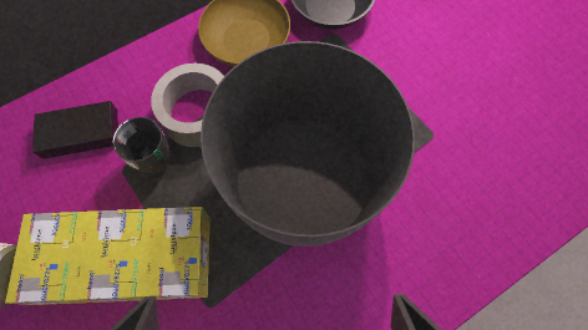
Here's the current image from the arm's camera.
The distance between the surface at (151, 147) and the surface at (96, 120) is 8.1 cm.
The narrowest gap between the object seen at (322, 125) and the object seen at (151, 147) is 7.2 cm.
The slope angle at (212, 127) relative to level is 87°.
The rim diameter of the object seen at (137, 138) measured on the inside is 5.5 cm.
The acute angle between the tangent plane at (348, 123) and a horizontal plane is 80°.
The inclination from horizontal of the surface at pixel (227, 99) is 87°.
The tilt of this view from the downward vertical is 20°.
